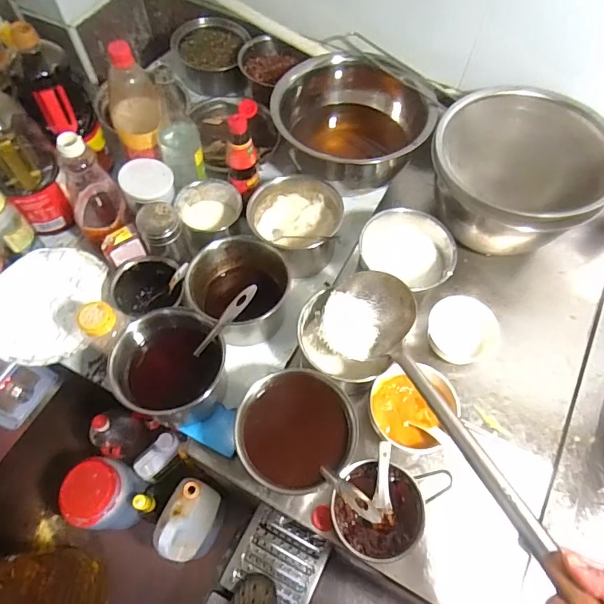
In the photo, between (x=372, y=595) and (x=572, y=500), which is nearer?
(x=572, y=500)

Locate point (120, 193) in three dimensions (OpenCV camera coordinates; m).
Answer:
(-0.310, -0.186, 0.787)

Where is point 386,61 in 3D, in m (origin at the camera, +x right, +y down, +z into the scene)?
(0.158, -0.451, 0.864)

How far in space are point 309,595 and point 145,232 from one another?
114.2 centimetres

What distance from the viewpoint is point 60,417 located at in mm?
1476

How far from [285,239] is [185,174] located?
0.211 metres

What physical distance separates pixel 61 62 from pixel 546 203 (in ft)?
2.824

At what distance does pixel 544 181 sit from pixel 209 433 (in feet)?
2.387

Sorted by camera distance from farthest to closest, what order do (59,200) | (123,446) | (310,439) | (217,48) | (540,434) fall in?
(123,446)
(217,48)
(59,200)
(540,434)
(310,439)

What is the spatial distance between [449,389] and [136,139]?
67.2 centimetres

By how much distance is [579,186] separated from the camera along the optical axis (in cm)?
81.0

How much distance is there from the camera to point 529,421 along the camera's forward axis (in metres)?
0.721

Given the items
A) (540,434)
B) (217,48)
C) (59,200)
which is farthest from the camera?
(217,48)

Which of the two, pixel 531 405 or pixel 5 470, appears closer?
pixel 531 405

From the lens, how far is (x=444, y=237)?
0.777 metres

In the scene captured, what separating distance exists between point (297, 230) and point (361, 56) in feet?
1.149

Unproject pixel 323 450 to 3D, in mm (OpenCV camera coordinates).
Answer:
(28, 200, 619)

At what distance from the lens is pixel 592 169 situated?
2.599 feet

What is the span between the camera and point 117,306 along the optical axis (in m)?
0.720

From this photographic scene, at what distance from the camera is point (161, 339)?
2.357 ft

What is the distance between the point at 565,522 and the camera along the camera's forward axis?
26.90 inches

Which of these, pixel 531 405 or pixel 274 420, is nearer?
pixel 274 420

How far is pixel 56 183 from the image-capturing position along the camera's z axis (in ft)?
2.543
